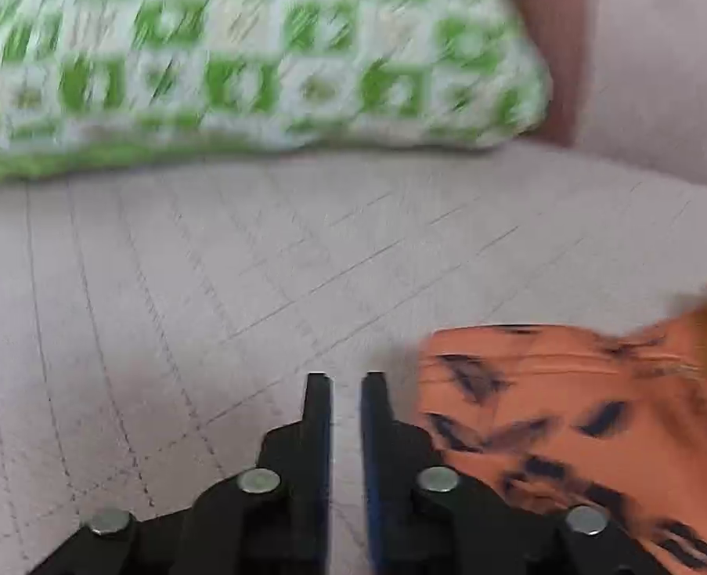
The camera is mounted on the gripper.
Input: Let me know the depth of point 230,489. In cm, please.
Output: The depth is 7.9 centimetres.
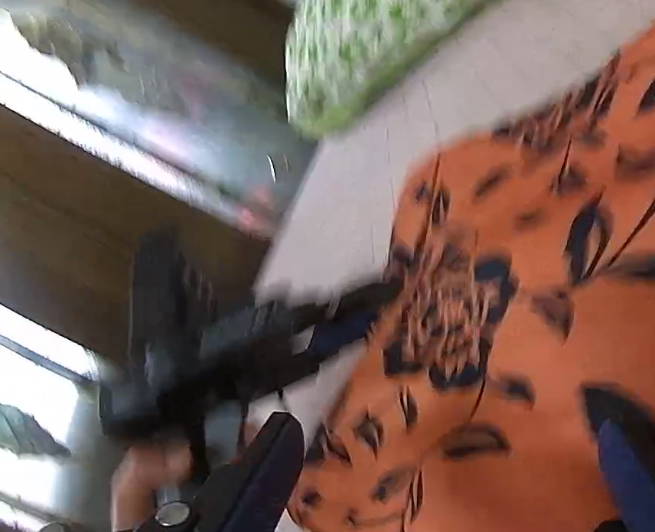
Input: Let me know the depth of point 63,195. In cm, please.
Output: The depth is 89.4 centimetres.
